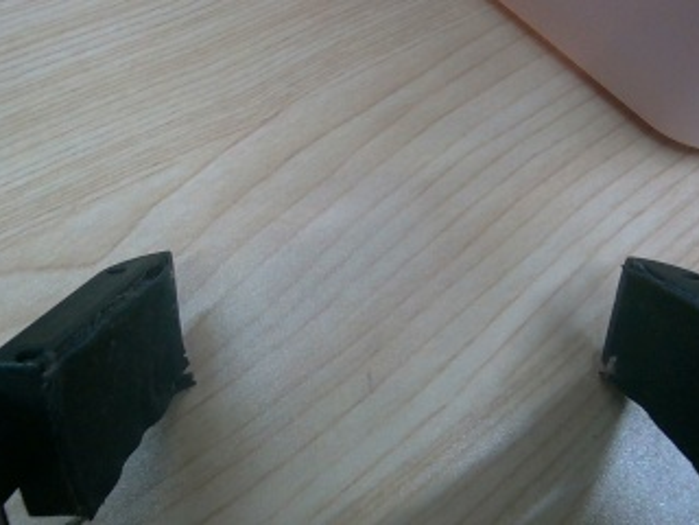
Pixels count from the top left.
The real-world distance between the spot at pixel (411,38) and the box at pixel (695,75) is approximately 8.6 cm.
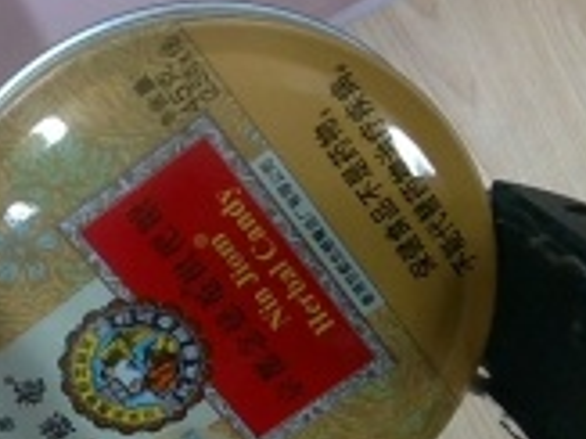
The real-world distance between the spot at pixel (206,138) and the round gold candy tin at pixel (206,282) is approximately 1.6 cm.
